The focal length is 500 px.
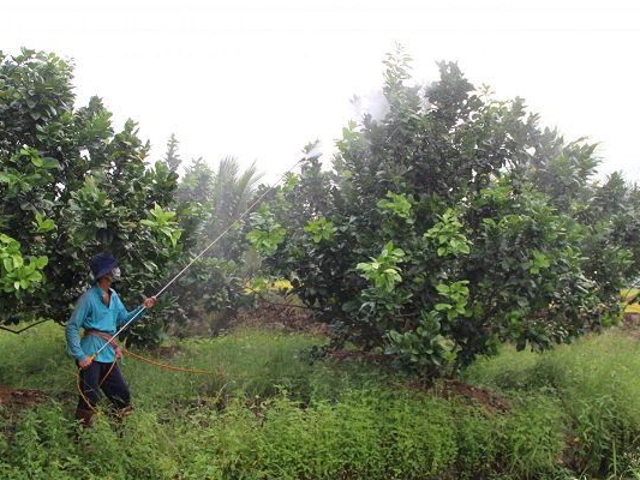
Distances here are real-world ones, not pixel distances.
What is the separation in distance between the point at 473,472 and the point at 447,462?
0.35 m

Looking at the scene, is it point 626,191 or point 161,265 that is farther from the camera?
point 626,191

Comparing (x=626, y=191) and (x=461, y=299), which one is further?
(x=626, y=191)

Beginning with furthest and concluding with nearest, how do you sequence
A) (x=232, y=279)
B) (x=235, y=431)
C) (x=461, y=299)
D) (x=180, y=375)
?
(x=232, y=279) > (x=180, y=375) > (x=461, y=299) > (x=235, y=431)

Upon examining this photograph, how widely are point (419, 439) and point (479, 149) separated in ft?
9.44

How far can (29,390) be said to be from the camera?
485cm

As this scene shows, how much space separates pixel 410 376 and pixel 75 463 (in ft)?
8.74

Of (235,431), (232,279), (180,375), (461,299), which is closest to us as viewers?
(235,431)

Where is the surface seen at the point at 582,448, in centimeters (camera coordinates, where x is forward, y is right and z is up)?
(478, 249, -197)

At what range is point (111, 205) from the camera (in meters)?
4.06

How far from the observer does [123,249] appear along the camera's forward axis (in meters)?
4.20

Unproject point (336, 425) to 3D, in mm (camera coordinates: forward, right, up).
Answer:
(3936, 131, -1451)

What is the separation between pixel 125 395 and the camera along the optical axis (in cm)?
434

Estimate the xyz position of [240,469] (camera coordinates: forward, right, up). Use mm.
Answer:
(3553, -560, -1624)

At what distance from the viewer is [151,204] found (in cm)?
464

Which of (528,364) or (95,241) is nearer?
(95,241)

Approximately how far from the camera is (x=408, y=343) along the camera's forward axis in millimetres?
4343

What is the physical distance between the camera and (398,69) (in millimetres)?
5519

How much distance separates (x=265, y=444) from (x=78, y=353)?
1657 millimetres

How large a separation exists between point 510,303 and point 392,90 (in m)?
2.46

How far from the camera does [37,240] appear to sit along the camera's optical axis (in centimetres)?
408

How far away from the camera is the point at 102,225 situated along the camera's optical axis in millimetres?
3830

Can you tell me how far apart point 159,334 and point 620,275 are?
5.04m
